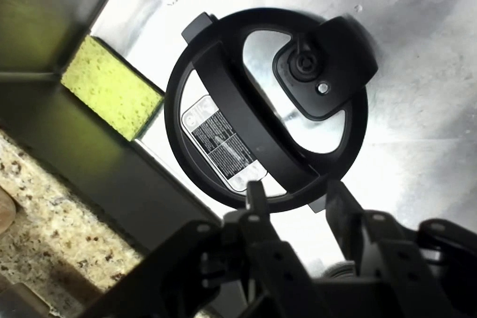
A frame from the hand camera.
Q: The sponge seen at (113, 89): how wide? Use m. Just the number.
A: 0.071
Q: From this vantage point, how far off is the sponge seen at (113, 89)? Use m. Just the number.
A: 0.419
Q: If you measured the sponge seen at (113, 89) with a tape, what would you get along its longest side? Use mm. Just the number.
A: 118
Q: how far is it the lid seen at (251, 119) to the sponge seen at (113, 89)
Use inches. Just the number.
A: 8.0
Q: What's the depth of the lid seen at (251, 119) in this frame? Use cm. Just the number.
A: 30.9
